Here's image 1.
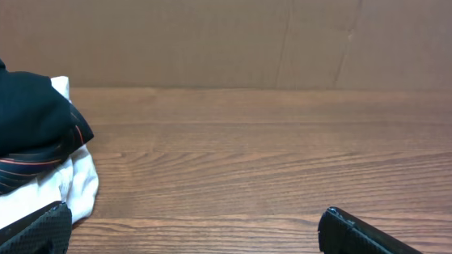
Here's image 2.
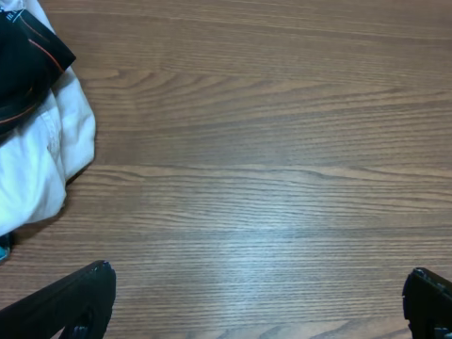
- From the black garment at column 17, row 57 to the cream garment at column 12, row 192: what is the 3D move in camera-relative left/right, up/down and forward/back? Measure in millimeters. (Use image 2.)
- Left by 12 mm / down by 102 mm / forward by 10 mm.
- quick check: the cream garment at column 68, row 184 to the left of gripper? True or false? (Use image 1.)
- True.
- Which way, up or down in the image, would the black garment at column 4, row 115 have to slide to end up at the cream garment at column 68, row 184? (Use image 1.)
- Down.
